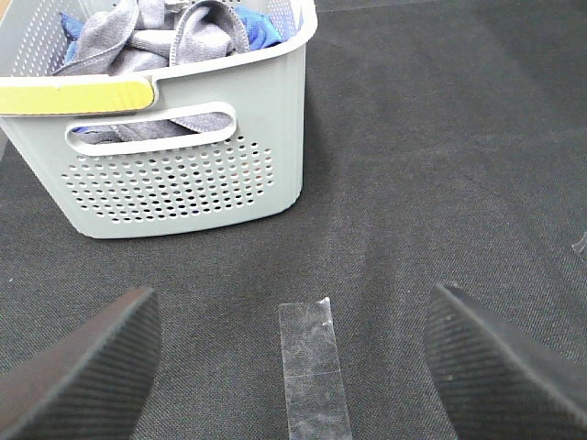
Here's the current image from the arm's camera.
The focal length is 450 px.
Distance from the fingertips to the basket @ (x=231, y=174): 11 in.
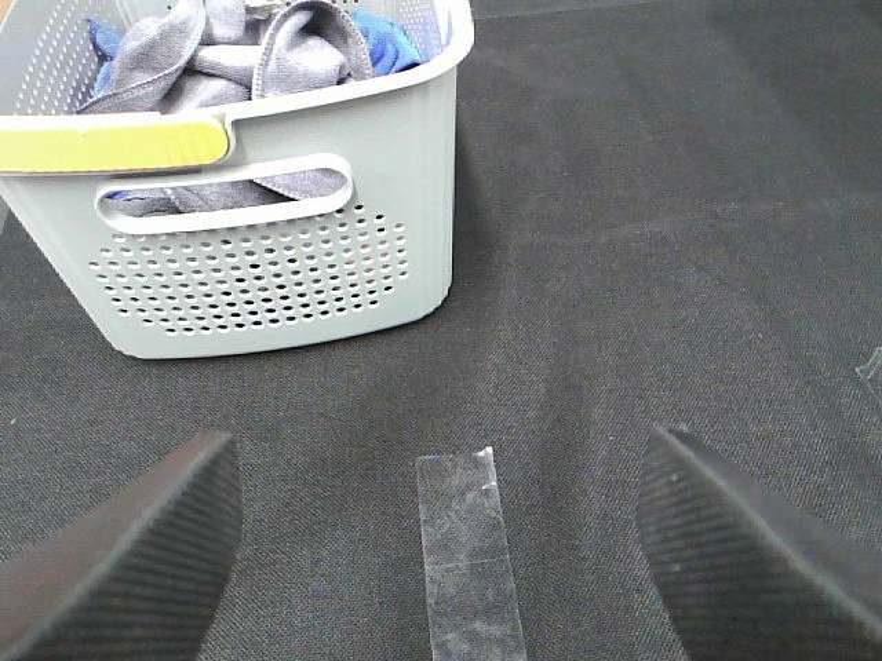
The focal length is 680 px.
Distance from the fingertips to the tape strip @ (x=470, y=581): 10 in.
